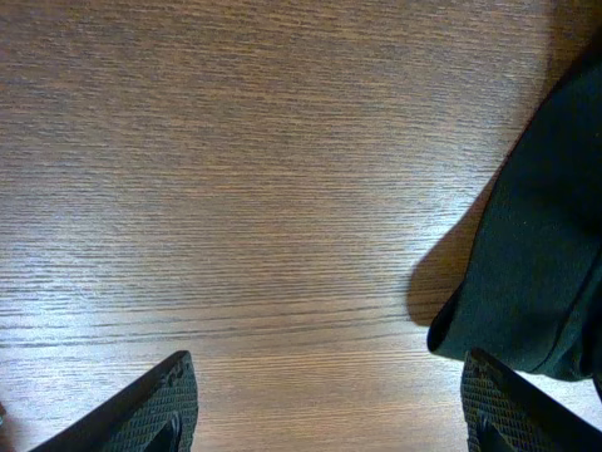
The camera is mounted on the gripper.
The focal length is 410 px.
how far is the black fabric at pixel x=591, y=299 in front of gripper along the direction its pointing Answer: 103 mm
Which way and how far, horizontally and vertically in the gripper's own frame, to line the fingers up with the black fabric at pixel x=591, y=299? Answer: 136 mm to the right, then 55 mm down
